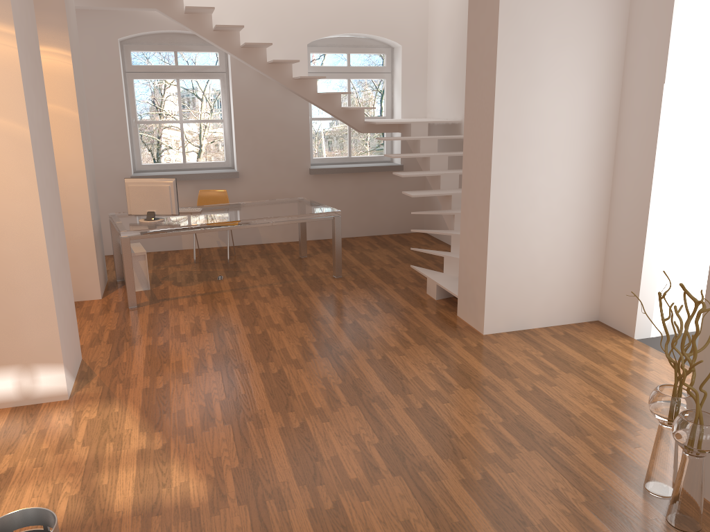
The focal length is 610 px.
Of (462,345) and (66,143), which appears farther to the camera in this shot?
(66,143)

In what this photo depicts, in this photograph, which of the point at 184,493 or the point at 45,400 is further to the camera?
the point at 45,400

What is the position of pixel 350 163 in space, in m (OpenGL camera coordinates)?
(-0.06, 1.48, -8.85)

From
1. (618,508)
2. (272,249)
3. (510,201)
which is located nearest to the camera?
(618,508)

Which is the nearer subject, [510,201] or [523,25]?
[523,25]

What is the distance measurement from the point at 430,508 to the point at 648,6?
3924mm

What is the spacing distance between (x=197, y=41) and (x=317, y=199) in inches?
100

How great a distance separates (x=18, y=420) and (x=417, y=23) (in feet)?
22.3

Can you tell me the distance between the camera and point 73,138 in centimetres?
570

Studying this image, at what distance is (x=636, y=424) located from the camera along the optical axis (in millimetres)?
3685

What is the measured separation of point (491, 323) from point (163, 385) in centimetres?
263

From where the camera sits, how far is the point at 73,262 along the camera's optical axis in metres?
5.97

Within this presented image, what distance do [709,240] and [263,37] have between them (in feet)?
18.3

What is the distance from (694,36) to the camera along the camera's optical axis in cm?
444

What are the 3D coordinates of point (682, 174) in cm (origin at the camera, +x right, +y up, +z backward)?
(252, 71, -472)

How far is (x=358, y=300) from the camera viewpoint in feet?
19.8

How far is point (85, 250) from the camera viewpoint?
5.98m

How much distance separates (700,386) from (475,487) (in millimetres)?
1158

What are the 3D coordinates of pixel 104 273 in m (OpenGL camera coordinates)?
(-2.66, -0.08, -6.53)

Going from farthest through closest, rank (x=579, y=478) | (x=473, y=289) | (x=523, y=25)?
1. (x=473, y=289)
2. (x=523, y=25)
3. (x=579, y=478)

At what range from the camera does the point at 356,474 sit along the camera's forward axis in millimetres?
3225

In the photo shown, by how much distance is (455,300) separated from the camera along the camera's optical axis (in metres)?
5.97

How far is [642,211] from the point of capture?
479cm
